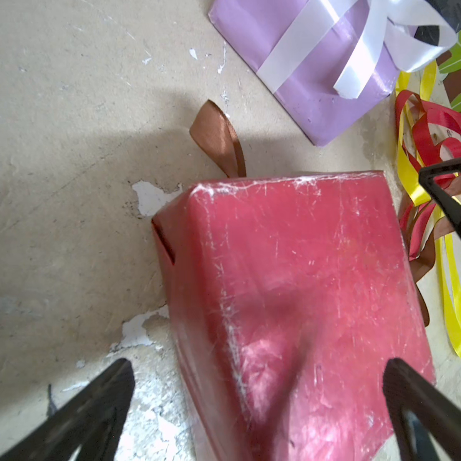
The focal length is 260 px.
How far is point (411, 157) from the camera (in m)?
0.314
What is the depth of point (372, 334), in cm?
13.4
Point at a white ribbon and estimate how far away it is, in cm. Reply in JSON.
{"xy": [393, 15], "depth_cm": 18.0}
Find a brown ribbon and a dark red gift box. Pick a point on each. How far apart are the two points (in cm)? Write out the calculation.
Brown ribbon: pixel (214, 136), depth: about 17.2 cm
Dark red gift box: pixel (291, 287), depth: about 11.2 cm
Offset in the image plane: about 9.2 cm
Depth offset = 17.2 - 11.2 = 6.0 cm
Straight-line distance = sqrt(offset in the image plane^2 + depth offset^2) = sqrt(9.2^2 + 6.0^2) = 11.0 cm
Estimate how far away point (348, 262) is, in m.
0.135
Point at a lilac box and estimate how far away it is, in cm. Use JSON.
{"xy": [252, 23], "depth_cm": 19.0}
